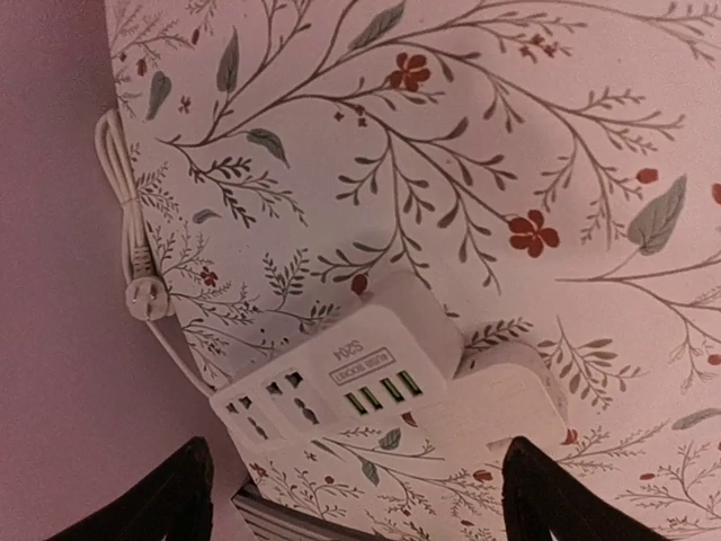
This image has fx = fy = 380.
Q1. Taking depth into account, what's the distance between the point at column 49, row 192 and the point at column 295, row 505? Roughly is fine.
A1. Best guess: 33 cm.

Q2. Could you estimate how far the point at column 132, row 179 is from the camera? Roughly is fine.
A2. Approximately 24 cm.

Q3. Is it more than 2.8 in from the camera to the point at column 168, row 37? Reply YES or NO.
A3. YES.

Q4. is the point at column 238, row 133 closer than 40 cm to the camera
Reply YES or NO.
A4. YES.

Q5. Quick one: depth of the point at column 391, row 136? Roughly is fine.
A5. 14 cm from the camera.

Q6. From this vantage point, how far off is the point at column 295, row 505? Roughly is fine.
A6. Depth: 30 cm.

